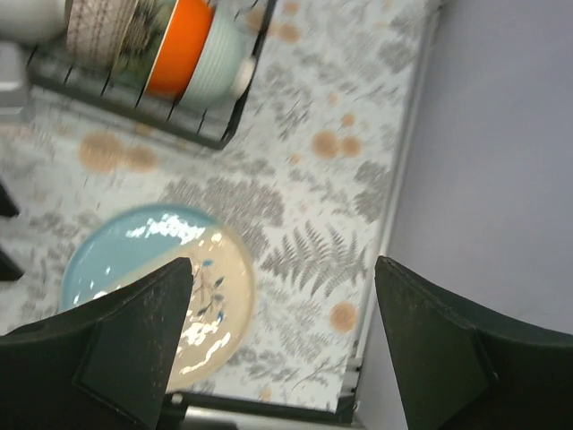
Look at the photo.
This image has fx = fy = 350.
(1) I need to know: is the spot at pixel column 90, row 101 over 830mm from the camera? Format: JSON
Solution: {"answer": false}
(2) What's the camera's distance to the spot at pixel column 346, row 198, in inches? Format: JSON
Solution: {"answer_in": 19.5}
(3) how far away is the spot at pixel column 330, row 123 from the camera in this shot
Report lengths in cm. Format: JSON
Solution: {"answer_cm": 49.4}
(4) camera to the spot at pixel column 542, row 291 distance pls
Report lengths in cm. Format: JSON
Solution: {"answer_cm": 32.9}
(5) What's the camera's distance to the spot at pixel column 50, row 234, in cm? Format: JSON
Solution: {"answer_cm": 36.8}
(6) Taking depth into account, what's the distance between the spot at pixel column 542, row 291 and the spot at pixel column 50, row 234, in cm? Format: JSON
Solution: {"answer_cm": 49.6}
